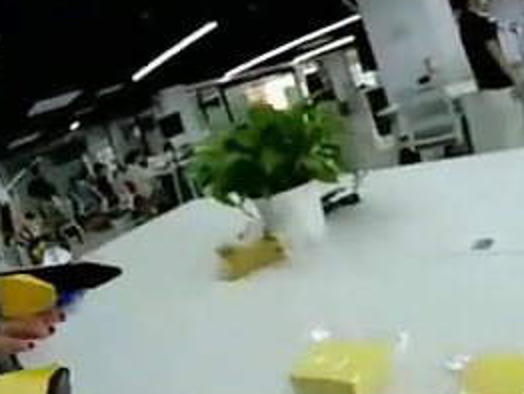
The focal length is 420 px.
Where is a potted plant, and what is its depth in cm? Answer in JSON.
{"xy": [265, 163], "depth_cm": 82.4}
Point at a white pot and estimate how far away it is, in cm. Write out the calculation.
Location: (293, 215)
Edge pixels: (267, 227), (320, 209)
Apparent size = sqrt((320 - 267)^2 + (227 - 209)^2) = 56 px
Real size: about 12.5 cm
Distance = focal length * real size / apparent size = 420 * 12.5 / 56 = 93.8 cm
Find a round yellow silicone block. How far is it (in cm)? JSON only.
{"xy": [501, 385], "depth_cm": 30.0}
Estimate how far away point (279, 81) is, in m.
5.407
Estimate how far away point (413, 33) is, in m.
5.133
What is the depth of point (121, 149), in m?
5.349
